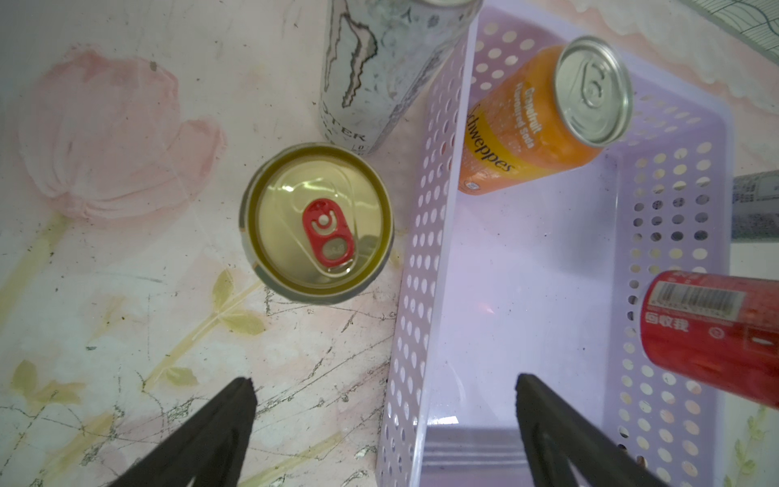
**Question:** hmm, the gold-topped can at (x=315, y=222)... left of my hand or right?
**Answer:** Left.

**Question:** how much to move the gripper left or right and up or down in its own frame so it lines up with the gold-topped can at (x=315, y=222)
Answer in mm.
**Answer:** Left: 26 millimetres, up: 46 millimetres.

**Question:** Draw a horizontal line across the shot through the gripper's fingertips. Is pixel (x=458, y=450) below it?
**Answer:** Yes.

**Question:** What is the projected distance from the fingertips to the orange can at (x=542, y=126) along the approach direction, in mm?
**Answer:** About 90 millimetres.

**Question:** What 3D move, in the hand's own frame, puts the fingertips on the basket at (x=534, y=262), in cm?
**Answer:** Right: 14.6 centimetres, down: 5.3 centimetres, forward: 16.5 centimetres.

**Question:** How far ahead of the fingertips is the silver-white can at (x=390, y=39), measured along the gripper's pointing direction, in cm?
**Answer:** About 5.5 centimetres.

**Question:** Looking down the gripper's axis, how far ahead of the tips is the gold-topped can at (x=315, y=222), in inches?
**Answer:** About 1.3 inches.

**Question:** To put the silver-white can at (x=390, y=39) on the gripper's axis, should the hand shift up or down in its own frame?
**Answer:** Up.

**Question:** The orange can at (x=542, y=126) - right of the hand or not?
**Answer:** Yes.

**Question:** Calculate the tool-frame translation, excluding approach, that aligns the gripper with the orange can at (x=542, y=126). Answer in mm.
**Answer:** Right: 83 millimetres, up: 72 millimetres.

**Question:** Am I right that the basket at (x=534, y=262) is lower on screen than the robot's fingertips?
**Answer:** No.

